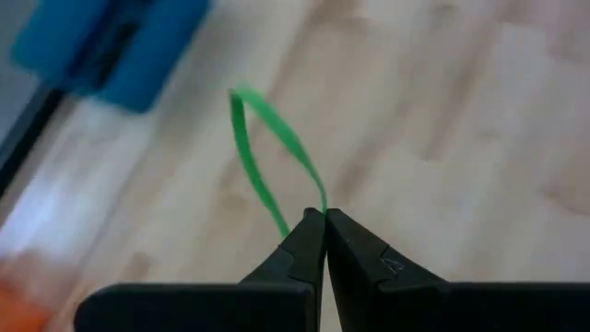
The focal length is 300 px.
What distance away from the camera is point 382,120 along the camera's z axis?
28.1 cm

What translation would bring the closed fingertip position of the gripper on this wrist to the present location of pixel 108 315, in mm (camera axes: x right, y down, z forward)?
(-33, -1, -74)

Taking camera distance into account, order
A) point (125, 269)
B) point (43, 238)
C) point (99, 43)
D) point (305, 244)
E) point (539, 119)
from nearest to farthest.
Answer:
point (305, 244)
point (539, 119)
point (125, 269)
point (43, 238)
point (99, 43)

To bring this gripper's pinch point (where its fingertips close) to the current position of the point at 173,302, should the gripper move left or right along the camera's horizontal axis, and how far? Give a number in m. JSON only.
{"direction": "left", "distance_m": 0.025}

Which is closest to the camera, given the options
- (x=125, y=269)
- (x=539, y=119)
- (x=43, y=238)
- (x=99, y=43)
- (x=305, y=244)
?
(x=305, y=244)

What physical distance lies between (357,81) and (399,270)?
256 millimetres

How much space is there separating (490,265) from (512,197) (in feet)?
0.199

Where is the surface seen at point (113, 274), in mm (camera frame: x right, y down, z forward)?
(-184, 107, 297)

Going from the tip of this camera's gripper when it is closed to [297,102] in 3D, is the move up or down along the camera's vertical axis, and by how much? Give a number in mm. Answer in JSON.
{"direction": "up", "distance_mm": 86}

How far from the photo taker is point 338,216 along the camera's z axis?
0.097 m

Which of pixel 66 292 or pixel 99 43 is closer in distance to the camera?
pixel 66 292

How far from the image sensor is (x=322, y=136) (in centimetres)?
28.8

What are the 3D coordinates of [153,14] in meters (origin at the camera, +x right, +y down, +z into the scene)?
(-0.136, -0.145, 0.278)

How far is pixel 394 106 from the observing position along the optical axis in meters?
0.282

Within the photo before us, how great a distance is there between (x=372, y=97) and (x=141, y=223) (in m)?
0.263

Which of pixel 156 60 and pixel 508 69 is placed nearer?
pixel 508 69

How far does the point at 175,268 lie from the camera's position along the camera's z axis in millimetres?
288

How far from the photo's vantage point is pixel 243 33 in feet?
1.062

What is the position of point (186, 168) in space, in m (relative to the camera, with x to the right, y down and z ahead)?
(-0.113, 0.000, 0.305)

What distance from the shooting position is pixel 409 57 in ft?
0.944

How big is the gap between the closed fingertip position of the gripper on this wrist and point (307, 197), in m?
0.170

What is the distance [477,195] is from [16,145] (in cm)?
48.5

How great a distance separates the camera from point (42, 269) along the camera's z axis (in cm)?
31.1

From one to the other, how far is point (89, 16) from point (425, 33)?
37.2 centimetres

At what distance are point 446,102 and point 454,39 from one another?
64mm

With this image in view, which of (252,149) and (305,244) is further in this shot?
(252,149)

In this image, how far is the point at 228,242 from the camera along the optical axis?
28.4cm
